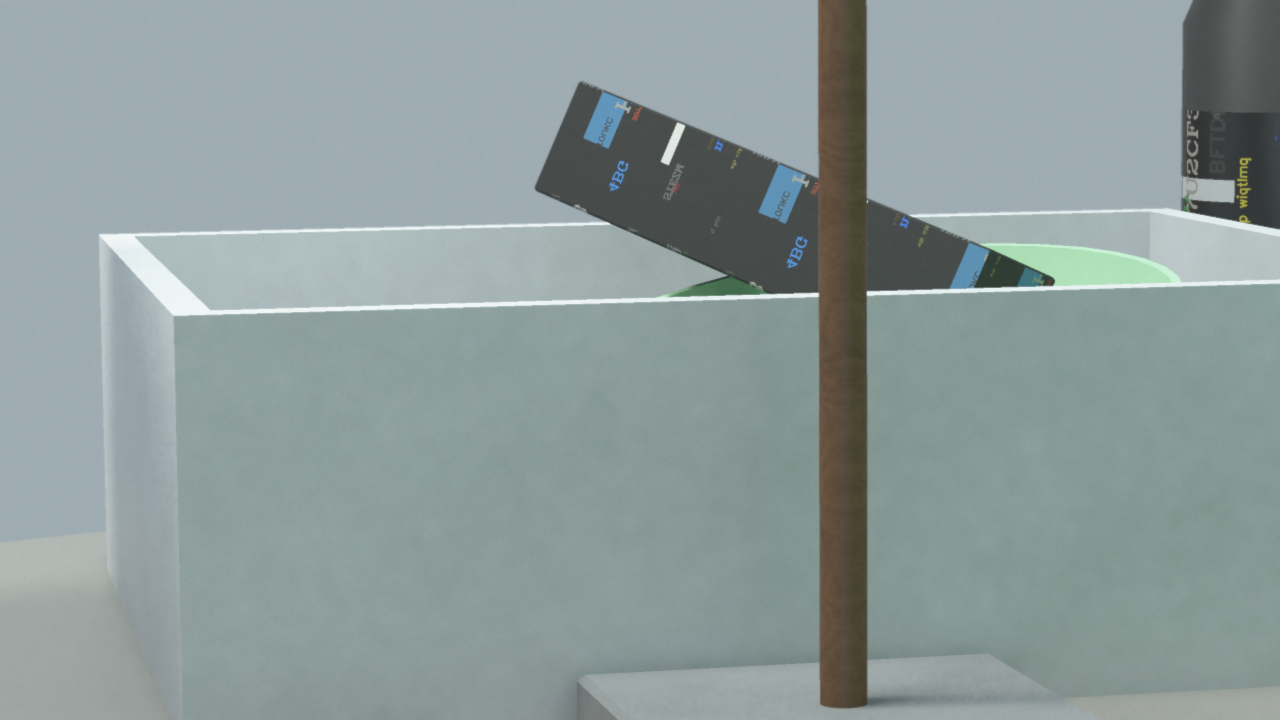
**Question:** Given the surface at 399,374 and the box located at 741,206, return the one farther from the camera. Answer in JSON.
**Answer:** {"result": "box located at 741,206"}

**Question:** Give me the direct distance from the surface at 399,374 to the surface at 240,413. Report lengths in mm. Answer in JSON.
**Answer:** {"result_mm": 45}

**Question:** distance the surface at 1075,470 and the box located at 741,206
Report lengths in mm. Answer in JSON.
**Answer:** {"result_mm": 196}

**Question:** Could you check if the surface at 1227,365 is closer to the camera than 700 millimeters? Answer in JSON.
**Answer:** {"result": false}

